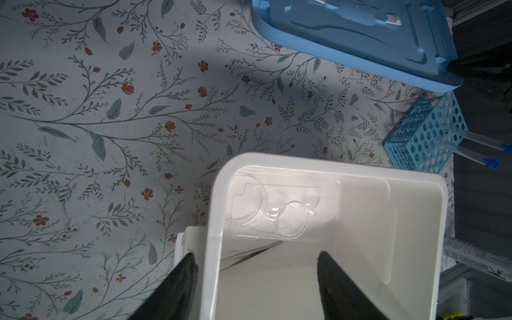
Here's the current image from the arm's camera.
**What is the remaining forward travel for the fingers to reach the thin metal rod at pixel <252, 251>?**
~17.2cm

**how much left or right till im lined up with the thin metal rod at pixel <252, 251>**
0.4cm left

